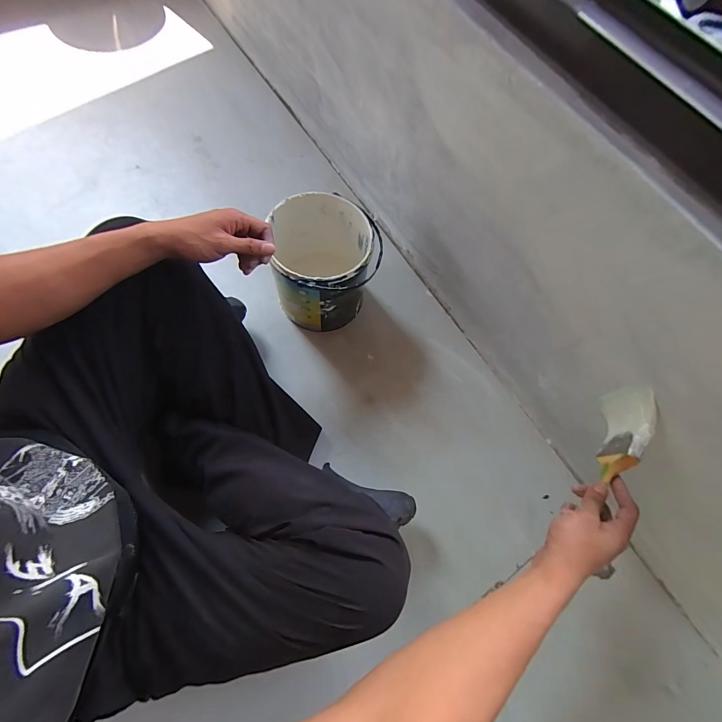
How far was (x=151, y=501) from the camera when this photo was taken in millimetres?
438

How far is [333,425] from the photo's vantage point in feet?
2.180

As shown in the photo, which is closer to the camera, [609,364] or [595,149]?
[595,149]

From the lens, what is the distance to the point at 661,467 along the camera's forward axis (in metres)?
0.499

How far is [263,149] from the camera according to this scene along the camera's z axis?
890mm

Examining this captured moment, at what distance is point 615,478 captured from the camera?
457 millimetres

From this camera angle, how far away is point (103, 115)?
0.860 meters

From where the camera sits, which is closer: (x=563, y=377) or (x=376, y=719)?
(x=376, y=719)

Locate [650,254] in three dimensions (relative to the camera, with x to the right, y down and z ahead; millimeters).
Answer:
(303, -111, 369)

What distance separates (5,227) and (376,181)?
77.5 cm

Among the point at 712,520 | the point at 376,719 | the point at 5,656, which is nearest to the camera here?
the point at 5,656

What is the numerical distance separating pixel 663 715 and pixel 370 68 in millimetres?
1106

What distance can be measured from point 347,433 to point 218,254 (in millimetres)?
374

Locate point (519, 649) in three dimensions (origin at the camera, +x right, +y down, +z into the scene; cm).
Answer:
(14.7, 26.8, 32.8)

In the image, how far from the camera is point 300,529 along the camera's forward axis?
1.327 ft

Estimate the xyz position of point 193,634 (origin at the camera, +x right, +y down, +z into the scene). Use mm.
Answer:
(-184, 299, 387)

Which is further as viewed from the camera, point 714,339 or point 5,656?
point 714,339

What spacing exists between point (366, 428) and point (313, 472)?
0.188 metres

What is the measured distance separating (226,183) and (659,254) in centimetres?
84.9

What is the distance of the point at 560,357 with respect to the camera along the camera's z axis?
55.6 centimetres

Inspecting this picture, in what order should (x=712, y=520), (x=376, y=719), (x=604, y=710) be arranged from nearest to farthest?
1. (x=376, y=719)
2. (x=712, y=520)
3. (x=604, y=710)

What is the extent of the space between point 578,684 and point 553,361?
1.688ft

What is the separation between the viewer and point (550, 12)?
0.392 meters
